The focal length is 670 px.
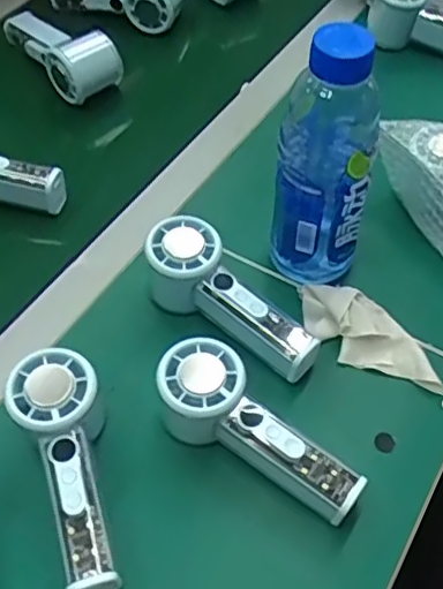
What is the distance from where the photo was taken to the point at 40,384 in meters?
0.441

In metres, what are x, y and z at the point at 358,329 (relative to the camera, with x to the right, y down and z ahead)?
(0.106, 0.027, 0.516)

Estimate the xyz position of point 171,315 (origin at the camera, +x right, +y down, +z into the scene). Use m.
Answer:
(-0.040, 0.017, 0.546)

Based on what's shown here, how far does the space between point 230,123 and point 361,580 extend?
50.0cm

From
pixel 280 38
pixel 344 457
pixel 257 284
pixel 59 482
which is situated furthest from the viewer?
pixel 280 38

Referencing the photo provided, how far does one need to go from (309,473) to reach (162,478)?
0.103 m

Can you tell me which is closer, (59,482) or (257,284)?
(59,482)

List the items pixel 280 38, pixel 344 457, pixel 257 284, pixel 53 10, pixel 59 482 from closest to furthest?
pixel 59 482
pixel 344 457
pixel 257 284
pixel 53 10
pixel 280 38

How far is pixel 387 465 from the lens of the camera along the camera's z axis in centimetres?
46.2

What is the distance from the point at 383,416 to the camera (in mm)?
487

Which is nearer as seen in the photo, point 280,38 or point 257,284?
point 257,284

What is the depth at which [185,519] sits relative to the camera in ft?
1.472

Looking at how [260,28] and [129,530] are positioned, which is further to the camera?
[260,28]

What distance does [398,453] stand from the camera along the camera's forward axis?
1.539 feet

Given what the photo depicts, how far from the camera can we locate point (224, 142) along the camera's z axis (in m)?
0.754

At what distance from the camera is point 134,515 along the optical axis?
45.1 cm

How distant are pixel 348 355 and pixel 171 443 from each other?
15.1 centimetres

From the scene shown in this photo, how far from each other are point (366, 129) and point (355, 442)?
0.227m

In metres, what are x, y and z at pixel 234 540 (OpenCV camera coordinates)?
(0.009, 0.163, 0.443)

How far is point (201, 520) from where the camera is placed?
0.448 metres

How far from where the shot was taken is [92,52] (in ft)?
2.209

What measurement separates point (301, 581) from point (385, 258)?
0.280 meters

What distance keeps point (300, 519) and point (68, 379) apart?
0.587 ft
